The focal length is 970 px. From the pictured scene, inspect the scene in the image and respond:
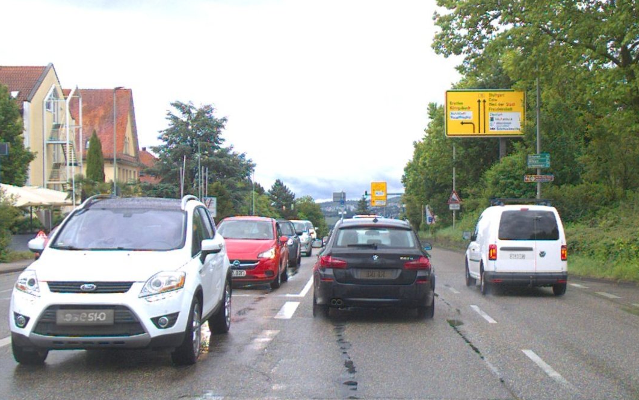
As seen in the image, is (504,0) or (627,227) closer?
(627,227)

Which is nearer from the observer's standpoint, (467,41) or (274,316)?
(274,316)

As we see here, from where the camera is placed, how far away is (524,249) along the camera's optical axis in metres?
18.9

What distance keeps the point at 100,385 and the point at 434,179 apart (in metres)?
67.7

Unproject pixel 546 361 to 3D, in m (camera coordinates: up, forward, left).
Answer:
(-1.65, 10.26, -2.43)

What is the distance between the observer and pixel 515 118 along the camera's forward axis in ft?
141

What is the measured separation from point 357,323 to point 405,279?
43.2 inches

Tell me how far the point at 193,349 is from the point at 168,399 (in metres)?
1.80

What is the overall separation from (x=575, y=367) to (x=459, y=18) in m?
22.5

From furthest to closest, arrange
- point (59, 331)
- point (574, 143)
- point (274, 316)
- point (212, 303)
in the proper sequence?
point (574, 143) > point (274, 316) > point (212, 303) > point (59, 331)

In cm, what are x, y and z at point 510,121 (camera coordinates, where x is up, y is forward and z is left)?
(332, 4287, -851)

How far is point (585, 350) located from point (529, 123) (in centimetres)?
2752

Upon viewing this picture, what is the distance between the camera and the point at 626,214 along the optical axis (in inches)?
1108

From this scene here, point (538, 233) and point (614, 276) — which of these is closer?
point (538, 233)

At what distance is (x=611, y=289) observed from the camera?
69.2 feet

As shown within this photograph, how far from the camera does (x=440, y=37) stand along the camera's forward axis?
104 ft

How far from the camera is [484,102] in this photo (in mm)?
42899

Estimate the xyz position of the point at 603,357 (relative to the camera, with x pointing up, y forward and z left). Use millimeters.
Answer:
(-1656, 10502, -3132)

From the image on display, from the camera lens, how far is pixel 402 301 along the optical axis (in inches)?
530

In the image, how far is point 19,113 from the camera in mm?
71561

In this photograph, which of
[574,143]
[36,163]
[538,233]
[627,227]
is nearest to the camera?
[538,233]

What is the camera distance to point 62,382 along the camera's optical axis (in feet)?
29.6

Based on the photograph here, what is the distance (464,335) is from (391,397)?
14.8ft
